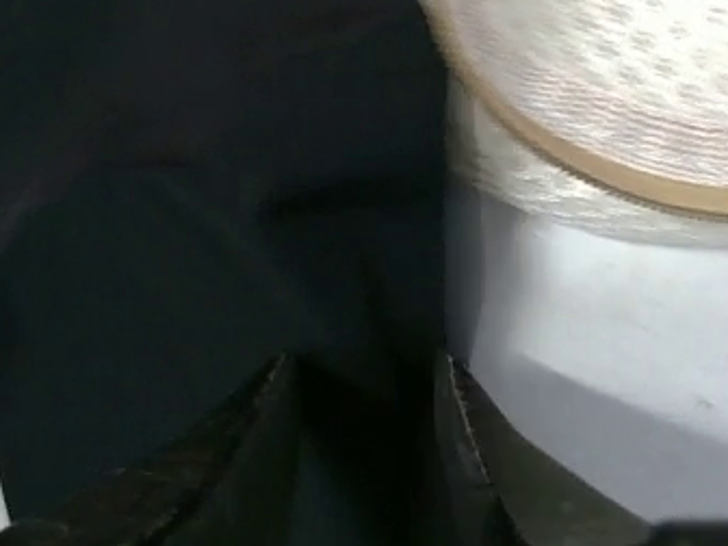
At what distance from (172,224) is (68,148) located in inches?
1.40

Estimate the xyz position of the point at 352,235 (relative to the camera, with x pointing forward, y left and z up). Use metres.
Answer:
(0.171, 0.002, 0.008)

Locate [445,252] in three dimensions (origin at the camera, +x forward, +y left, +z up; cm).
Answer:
(16.7, -1.6, 0.4)

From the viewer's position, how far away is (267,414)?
114 mm

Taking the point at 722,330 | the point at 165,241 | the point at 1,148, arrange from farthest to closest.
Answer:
the point at 1,148 → the point at 165,241 → the point at 722,330

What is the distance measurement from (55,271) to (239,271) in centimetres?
5.6

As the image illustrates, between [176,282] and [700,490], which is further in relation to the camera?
[176,282]

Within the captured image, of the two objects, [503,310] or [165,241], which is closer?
[503,310]

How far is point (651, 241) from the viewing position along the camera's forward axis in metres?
0.151

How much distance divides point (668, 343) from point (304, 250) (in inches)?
2.87

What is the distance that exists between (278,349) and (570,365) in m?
0.061

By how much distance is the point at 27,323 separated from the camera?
0.217 metres

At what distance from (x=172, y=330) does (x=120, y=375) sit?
0.022 meters

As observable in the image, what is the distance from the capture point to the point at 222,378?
0.194 meters

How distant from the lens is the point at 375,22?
16.0 centimetres

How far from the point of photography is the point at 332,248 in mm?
173

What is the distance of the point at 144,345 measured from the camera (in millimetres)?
203

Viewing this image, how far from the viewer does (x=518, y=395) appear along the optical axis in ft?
0.551

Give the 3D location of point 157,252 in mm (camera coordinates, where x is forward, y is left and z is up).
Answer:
(194, 46, 5)

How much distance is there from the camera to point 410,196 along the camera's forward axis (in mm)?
165

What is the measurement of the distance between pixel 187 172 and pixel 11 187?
5.9cm

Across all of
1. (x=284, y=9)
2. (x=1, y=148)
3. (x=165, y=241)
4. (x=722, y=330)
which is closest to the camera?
(x=722, y=330)

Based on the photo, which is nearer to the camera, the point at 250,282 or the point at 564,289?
the point at 564,289
